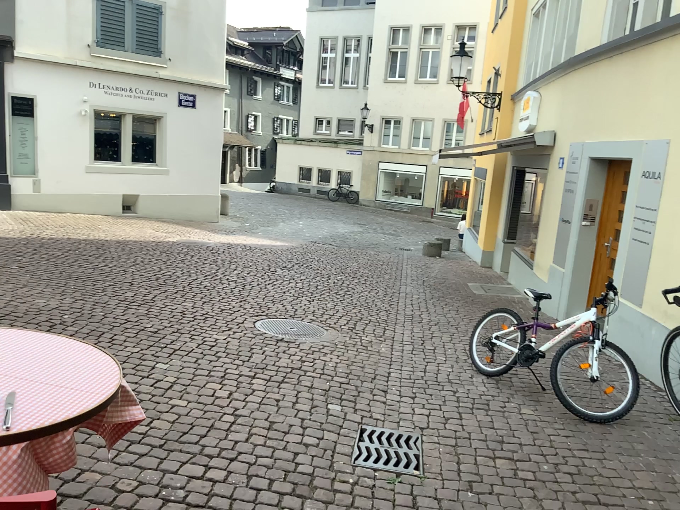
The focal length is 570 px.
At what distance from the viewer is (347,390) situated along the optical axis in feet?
13.4

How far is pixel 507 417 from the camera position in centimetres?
387

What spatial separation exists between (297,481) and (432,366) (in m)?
2.38

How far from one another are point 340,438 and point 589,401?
201cm

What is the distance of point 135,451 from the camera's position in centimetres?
278

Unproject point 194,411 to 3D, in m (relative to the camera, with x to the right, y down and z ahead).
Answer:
(-0.83, 0.93, 3.35)

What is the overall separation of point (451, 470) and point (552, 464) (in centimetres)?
61

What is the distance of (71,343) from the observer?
6.04ft

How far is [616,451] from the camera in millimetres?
3420

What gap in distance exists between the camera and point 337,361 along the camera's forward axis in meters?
4.70

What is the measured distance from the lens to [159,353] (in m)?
4.26

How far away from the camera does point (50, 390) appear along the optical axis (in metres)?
1.53

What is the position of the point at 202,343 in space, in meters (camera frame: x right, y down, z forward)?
(-1.09, 0.72, 4.64)

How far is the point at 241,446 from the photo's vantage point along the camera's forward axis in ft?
9.86

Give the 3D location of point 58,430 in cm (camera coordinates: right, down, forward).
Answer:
(-68, 43, 140)
